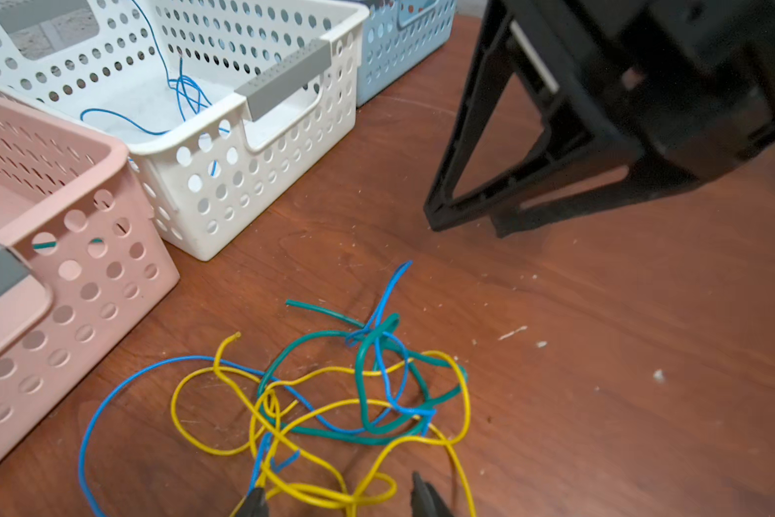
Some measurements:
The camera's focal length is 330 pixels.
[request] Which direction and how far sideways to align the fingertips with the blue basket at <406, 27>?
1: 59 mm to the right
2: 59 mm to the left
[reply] 1: 59 mm to the right
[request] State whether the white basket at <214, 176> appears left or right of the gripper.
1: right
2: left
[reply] 2: left
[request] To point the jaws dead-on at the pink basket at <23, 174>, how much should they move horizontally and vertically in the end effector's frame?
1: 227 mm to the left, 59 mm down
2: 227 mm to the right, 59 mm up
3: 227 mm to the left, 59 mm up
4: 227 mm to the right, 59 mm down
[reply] 3: 227 mm to the left, 59 mm up
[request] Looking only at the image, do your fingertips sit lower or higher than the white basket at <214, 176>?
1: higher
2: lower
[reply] 2: lower
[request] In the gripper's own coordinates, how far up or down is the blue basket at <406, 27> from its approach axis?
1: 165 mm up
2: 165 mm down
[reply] 1: 165 mm up
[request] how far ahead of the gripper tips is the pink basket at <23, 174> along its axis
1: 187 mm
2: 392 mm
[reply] 1: 187 mm
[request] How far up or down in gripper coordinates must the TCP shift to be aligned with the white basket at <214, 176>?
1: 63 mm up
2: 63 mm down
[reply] 1: 63 mm up
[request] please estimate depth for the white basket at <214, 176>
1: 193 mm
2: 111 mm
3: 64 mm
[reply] 1: 193 mm
